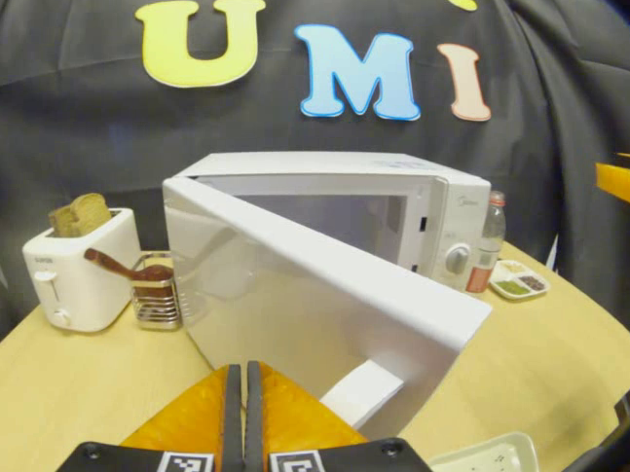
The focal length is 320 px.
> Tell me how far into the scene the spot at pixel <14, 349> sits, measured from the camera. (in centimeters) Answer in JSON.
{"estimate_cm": 27.8}
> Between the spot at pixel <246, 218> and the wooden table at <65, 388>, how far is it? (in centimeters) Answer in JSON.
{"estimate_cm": 36.0}
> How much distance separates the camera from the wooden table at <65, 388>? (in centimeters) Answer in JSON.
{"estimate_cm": 25.7}
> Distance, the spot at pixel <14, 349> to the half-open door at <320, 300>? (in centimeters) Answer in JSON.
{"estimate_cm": 50.0}
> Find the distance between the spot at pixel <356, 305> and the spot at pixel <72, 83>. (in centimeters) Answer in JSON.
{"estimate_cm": 89.2}
